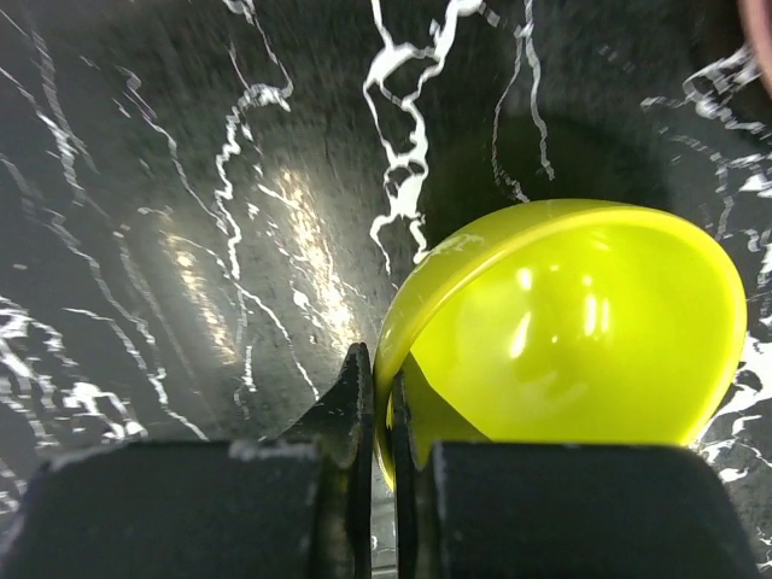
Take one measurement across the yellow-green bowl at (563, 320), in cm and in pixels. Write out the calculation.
Real size ≈ 10.4 cm
Edge pixels: (375, 357), (744, 303)
Size in pixels = √((744 - 375)² + (357 - 303)²) = 373 px
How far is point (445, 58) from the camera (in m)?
0.152
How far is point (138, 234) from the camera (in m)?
0.195
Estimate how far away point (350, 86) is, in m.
0.159
